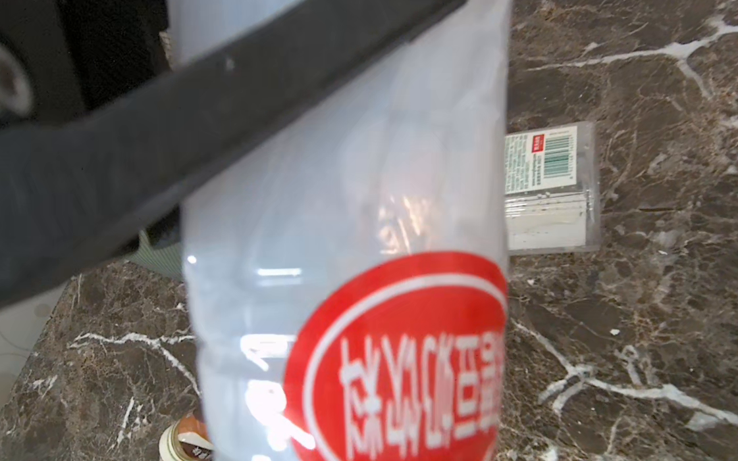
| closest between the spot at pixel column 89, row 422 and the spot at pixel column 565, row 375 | spot at pixel column 565, row 375 |
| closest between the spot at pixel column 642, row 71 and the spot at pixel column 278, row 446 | spot at pixel column 278, row 446 |
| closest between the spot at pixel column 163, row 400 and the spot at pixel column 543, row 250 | spot at pixel column 543, row 250 |
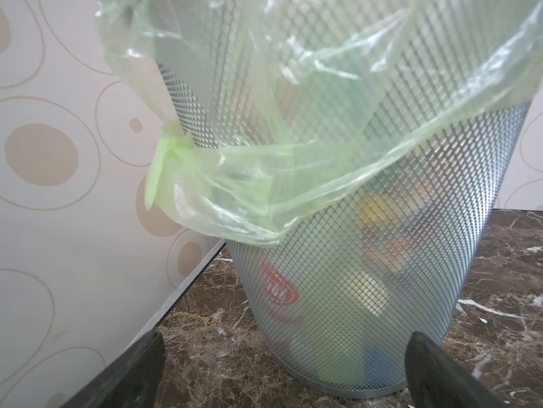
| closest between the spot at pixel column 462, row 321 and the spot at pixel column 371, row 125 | spot at pixel column 371, row 125 |
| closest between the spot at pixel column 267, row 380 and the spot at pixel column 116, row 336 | spot at pixel column 267, row 380 |
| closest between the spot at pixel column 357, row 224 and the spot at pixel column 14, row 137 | spot at pixel column 357, row 224 |
